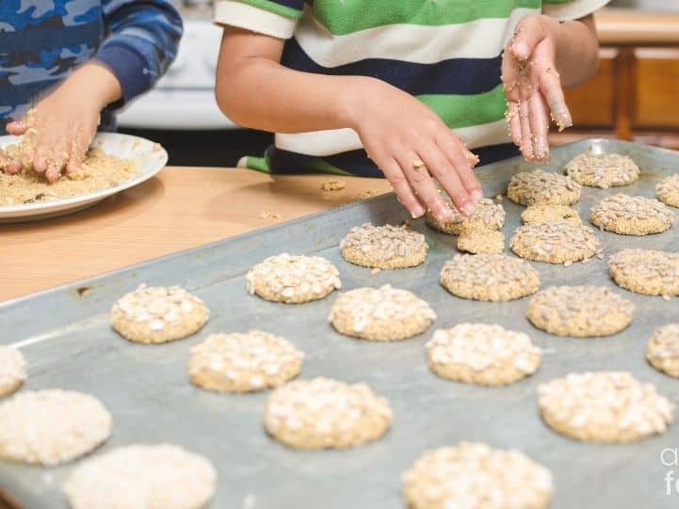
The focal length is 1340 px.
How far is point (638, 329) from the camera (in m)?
0.73
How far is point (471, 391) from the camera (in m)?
0.67
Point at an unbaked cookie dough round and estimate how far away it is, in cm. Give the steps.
Location: (604, 407)
Endpoints: (539, 401), (672, 414)
Size in pixels = √((672 - 539)² + (414 - 401)²) = 134 px
Real size ≈ 6.4 cm
Distance = focal length × real size / size in pixels = 1340 × 6.4 / 134 = 64.0 cm
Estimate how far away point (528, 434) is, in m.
0.64
